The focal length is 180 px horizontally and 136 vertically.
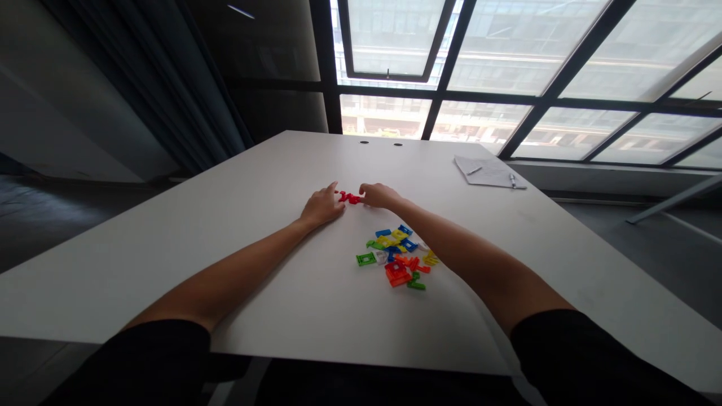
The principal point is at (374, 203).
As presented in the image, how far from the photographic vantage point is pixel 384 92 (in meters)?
1.300

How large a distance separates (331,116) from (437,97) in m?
0.851

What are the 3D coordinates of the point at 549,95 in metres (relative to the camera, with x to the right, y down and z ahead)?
(1.320, -1.076, 1.330)

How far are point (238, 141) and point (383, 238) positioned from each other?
1.891 m

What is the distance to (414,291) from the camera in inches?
12.50

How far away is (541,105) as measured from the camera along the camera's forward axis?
1.371 metres

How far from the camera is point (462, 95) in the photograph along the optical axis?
1.319 m

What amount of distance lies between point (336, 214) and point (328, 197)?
0.208 ft

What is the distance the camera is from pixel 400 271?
33.5 cm

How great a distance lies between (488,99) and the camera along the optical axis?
1362 millimetres

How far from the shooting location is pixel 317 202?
43.5 centimetres

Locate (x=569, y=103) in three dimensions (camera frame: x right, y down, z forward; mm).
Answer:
(1533, -1036, 1385)

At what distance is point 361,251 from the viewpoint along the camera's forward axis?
379 mm

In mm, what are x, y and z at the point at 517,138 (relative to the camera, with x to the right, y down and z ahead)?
(1305, -785, 1617)

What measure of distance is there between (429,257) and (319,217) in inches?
10.48

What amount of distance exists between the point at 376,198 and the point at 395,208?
0.066 meters

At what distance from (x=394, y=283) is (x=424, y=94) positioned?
163.3cm

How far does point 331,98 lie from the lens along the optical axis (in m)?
1.408
